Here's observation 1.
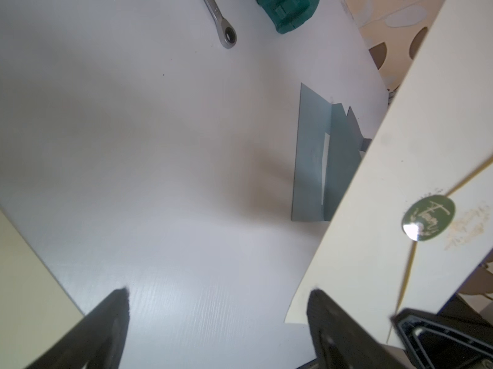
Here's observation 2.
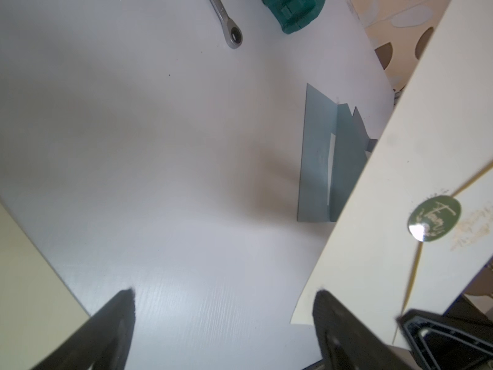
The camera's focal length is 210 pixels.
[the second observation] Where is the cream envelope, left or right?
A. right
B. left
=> A
